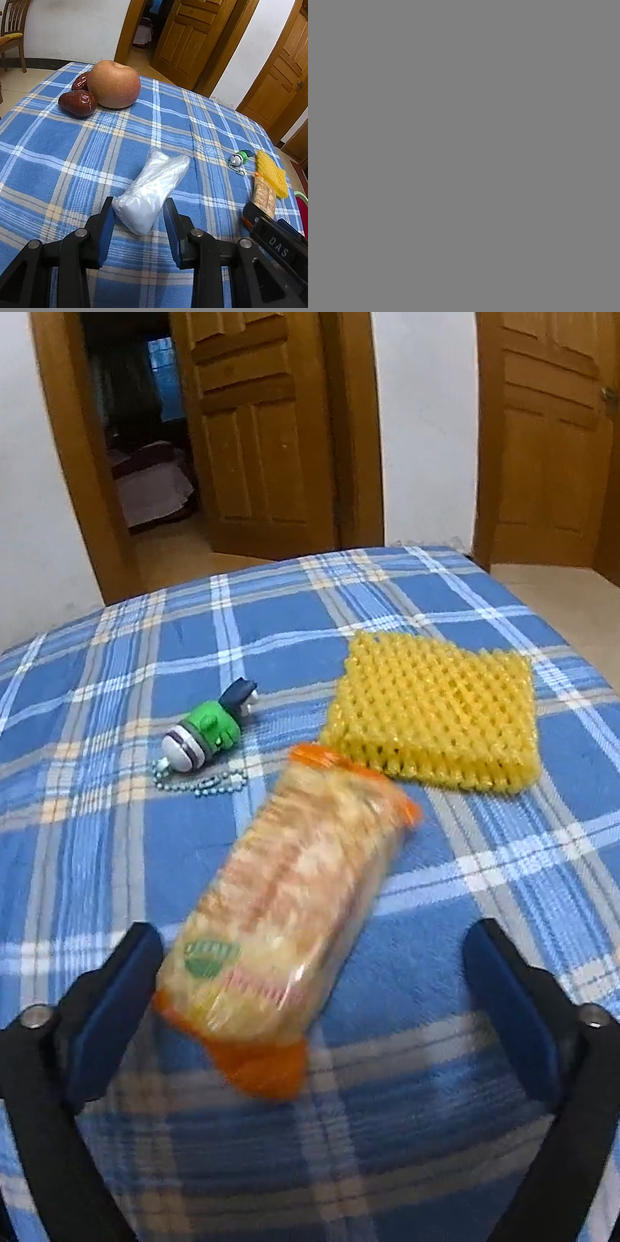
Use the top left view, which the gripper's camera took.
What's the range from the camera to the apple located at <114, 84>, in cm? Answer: Roughly 18.5 cm.
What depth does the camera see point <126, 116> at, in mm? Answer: Roughly 220 mm.
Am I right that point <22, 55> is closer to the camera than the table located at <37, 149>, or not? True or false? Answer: False.
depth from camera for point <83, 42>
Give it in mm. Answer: Roughly 1119 mm.
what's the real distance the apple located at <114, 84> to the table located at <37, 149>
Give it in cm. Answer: Roughly 11.8 cm.
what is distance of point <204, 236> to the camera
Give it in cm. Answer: Roughly 7.2 cm.
